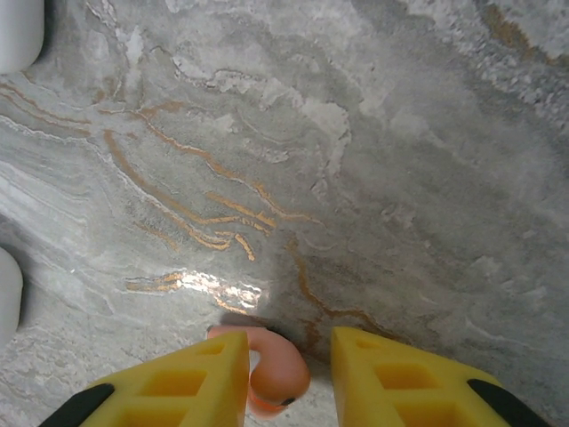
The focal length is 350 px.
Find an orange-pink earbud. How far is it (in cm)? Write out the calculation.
Pixel: (271, 366)
Edges: (242, 326), (288, 404)
Apparent size = √((288 - 242)² + (404 - 326)²) = 91 px
True size ≈ 2.4 cm
Distance = focal length × true size / apparent size = 350 × 2.4 / 91 = 9.2 cm
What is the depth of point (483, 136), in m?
0.07
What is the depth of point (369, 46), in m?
0.08
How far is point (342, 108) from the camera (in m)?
0.08
